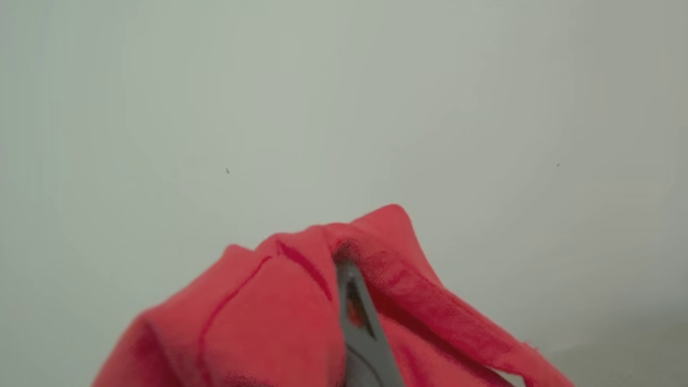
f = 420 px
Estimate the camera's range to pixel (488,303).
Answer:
~0.711 metres
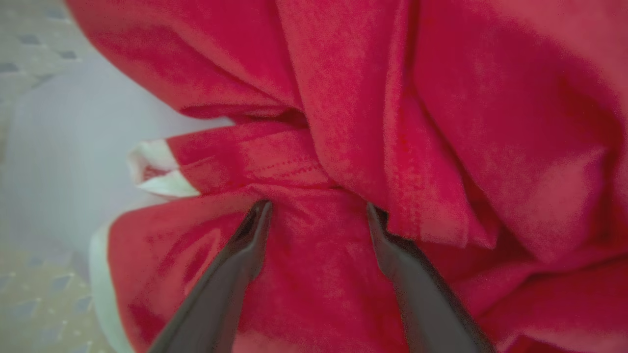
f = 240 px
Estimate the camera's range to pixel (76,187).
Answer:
~0.108 metres
